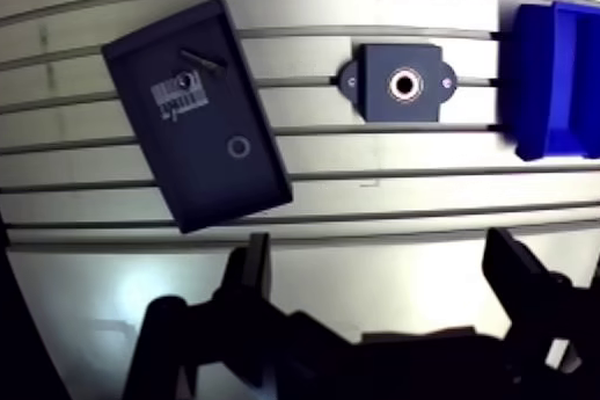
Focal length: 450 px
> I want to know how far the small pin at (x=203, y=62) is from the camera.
About 15.6 inches.
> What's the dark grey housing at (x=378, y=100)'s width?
About 3.0 inches.
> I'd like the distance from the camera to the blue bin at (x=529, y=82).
About 15.7 inches.
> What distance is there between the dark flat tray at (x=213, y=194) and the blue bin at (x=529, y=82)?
About 13.8 inches.
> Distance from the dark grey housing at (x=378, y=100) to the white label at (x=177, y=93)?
About 7.6 inches.
